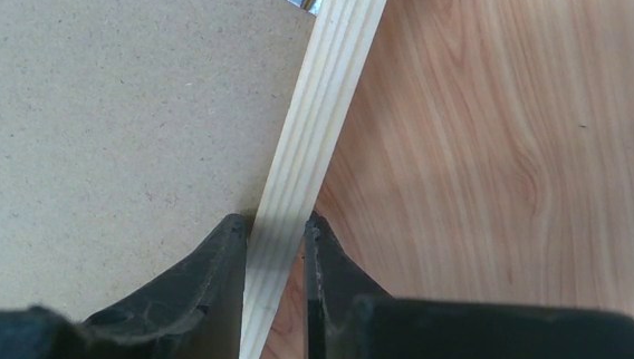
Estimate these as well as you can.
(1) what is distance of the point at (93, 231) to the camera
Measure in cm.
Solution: 16.1 centimetres
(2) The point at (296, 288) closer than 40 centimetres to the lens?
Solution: yes
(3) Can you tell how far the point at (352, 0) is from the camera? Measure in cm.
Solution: 11.6 centimetres
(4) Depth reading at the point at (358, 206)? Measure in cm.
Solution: 15.0 centimetres
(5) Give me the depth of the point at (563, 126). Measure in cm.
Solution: 13.3 centimetres
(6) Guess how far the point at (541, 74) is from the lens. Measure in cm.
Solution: 12.9 centimetres
